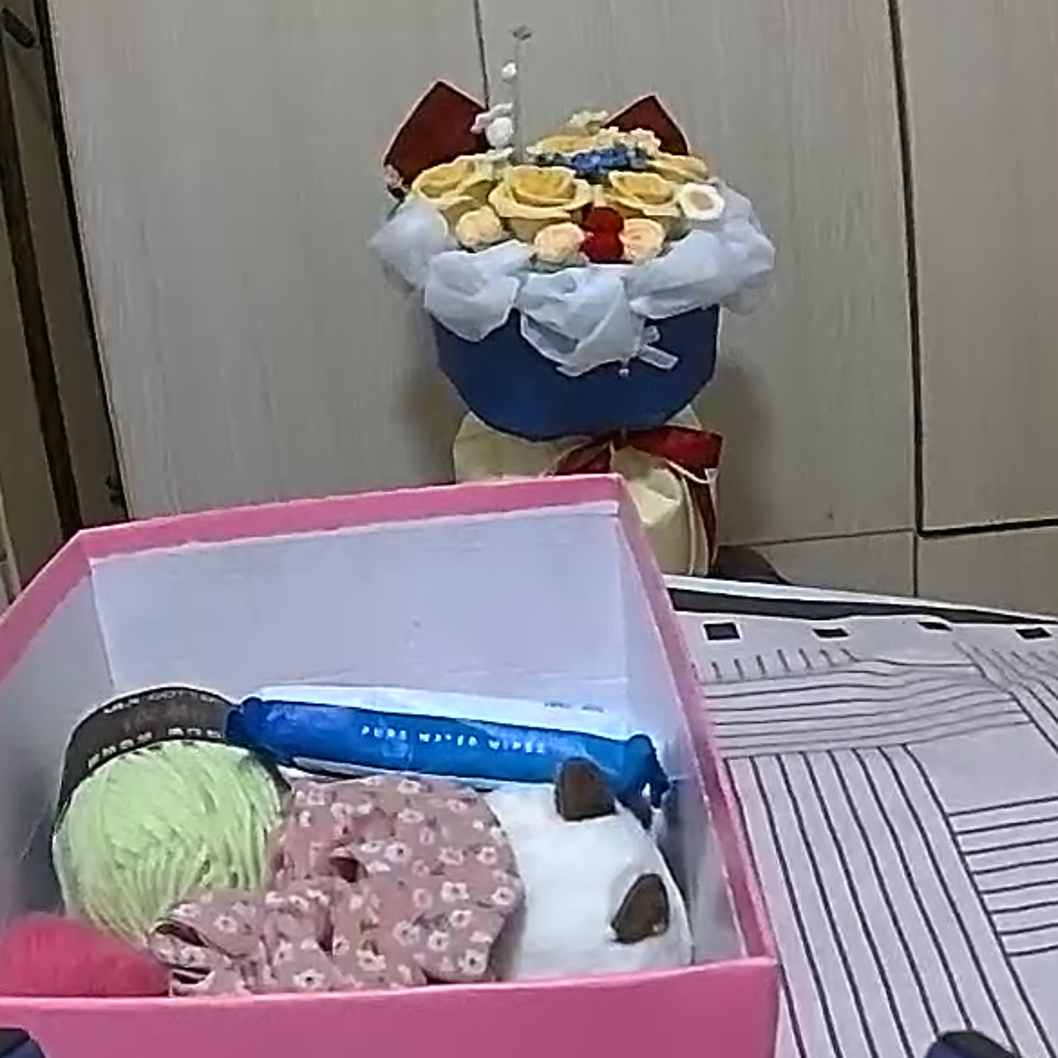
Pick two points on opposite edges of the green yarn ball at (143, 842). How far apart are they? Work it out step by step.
Real span: about 6.9 cm
Opposite edges: (62, 881), (275, 781)
Apparent span = sqrt((275 - 62)^2 + (881 - 781)^2) = 235 px
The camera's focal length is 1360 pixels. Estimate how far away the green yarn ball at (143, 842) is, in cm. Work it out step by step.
Depth = focal length * real span / apparent span = 1360 * 6.9 / 235 = 39.9 cm
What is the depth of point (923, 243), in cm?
107.8
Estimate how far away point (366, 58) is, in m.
1.012
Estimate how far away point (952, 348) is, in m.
1.118
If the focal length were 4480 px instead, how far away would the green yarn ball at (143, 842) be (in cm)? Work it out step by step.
Depth = focal length * real span / apparent span = 4480 * 6.9 / 235 = 131.5 cm
